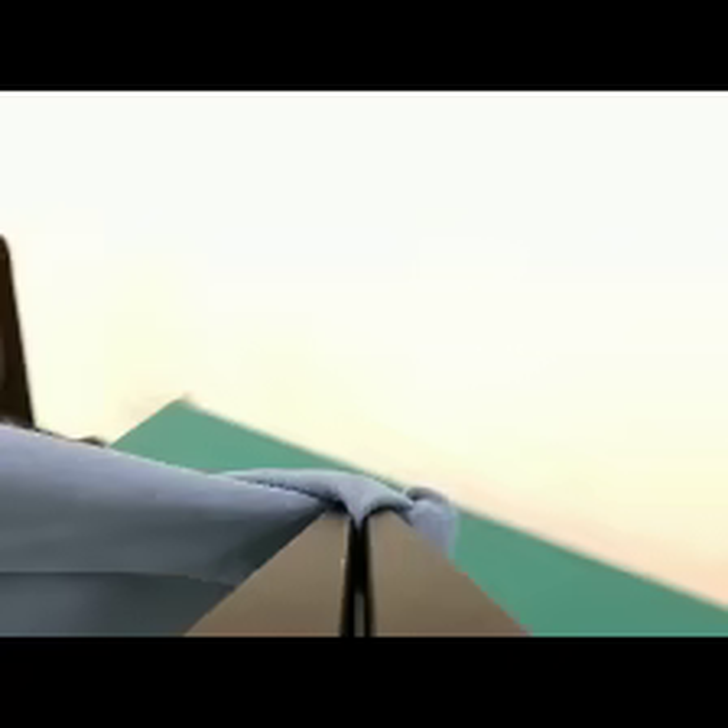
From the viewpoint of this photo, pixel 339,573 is 124 mm away.
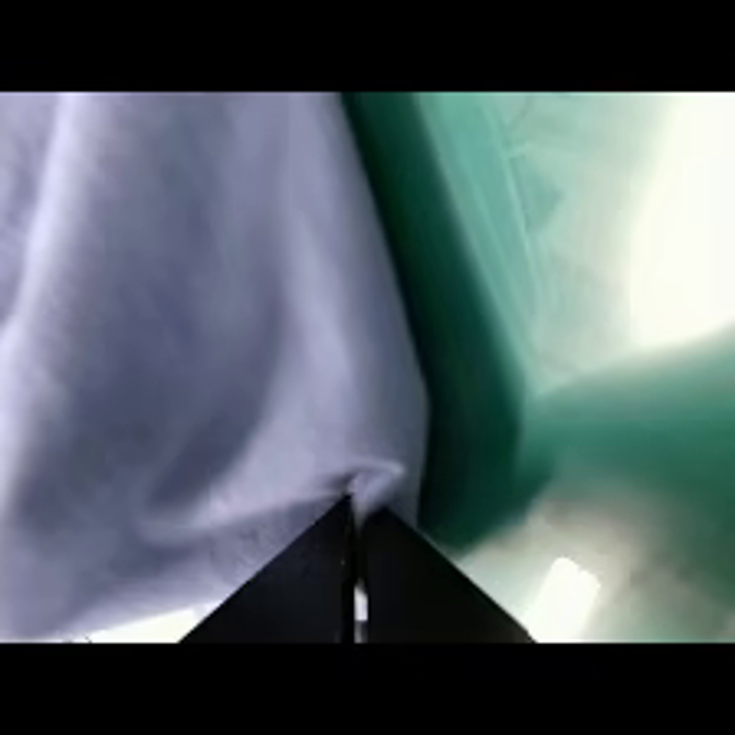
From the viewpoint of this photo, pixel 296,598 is 115 mm away.
